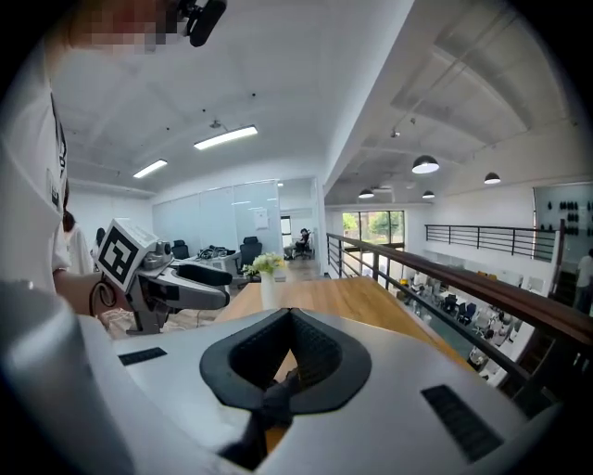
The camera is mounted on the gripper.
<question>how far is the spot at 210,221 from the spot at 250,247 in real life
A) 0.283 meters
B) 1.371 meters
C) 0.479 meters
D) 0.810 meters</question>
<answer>B</answer>
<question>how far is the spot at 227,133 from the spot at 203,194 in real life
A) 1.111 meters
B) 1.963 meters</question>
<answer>B</answer>
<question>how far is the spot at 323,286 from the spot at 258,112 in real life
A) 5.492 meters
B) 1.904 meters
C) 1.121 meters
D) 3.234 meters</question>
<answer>D</answer>
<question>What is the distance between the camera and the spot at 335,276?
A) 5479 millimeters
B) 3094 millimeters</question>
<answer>B</answer>
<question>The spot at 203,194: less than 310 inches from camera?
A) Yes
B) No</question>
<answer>A</answer>
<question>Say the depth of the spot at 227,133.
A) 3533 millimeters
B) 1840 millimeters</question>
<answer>B</answer>
